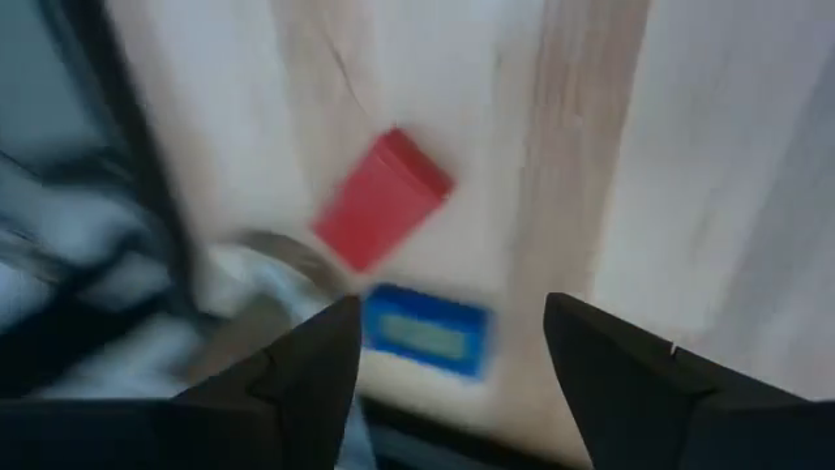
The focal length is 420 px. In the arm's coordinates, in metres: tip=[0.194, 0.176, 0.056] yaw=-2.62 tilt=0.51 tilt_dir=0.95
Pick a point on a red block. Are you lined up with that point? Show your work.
Red block: at (395, 188)
Going straight down, the gripper lands at: (532, 200)
Offset right in the picture ~ -0.050 m
Offset up in the picture ~ 0.002 m
Picture right, in the arm's axes = (cos(yaw), sin(yaw)) = (cos(-2.62), sin(-2.62)) = (-0.867, -0.498)
Picture up, in the arm's axes = (-sin(yaw), cos(yaw)) = (0.498, -0.867)
Move = offset right * picture right + offset up * picture up = -0.050 * (-0.867, -0.498) + 0.002 * (0.498, -0.867) = (0.044, 0.023) m
Goal = tip + move = (0.194, 0.176) + (0.044, 0.023) = (0.238, 0.199) m
Length of the move = sqrt(0.044**2 + 0.023**2) = 0.050 m
Lined up (within 0.02 m)? 0.050 >= 0.02, so no
